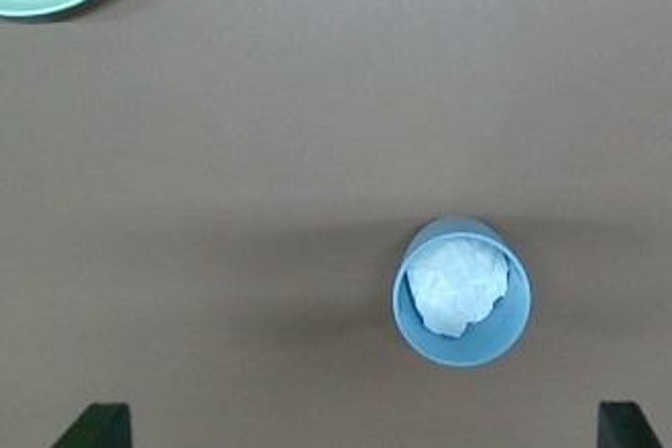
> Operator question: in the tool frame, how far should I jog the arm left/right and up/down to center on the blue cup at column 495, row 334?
5.7 cm right, 9.5 cm down
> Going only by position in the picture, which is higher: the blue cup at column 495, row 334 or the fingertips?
the blue cup at column 495, row 334
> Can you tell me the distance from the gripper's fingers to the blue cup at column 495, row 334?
approx. 32.7 cm
